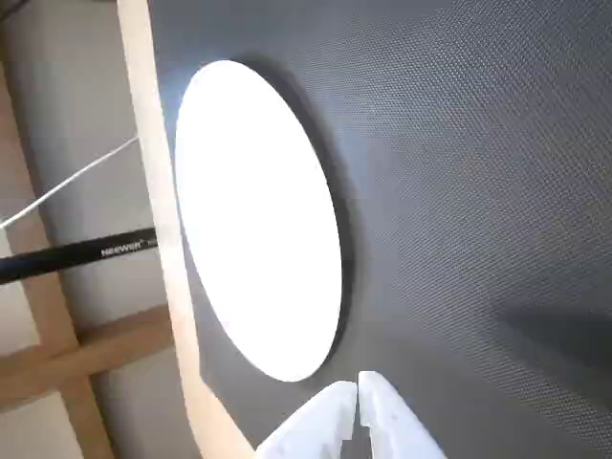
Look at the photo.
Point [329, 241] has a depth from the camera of 7in.
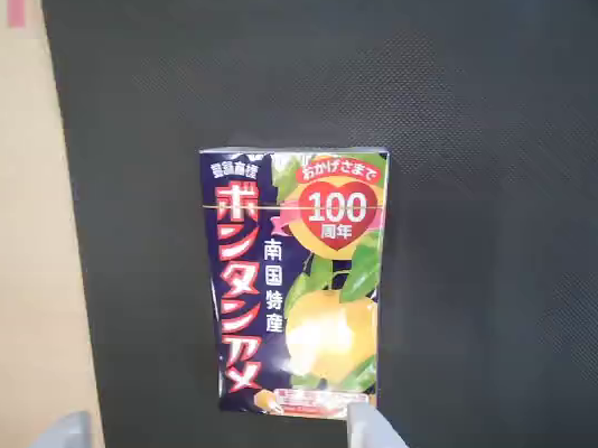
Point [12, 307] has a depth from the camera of 8in.
